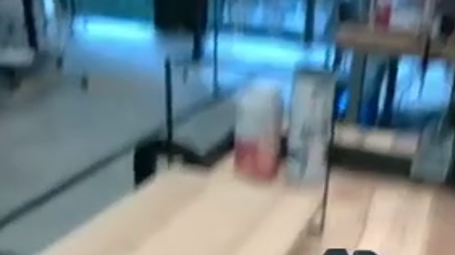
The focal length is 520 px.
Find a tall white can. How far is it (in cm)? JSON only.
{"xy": [313, 104], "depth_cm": 68.3}
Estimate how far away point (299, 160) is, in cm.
71.9
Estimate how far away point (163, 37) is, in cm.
419.0
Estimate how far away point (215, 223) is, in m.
0.53
